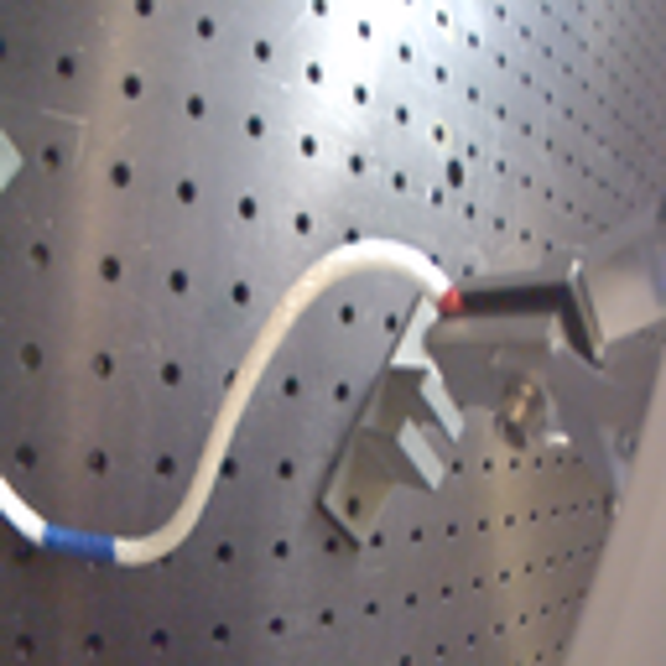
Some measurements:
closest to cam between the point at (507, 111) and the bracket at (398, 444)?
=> The bracket at (398, 444).
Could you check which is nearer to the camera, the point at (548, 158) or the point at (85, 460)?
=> The point at (85, 460).
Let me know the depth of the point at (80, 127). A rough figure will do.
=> Around 165 mm.
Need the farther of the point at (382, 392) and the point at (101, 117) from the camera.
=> The point at (382, 392).
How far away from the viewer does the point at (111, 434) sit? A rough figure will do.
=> Around 173 mm.
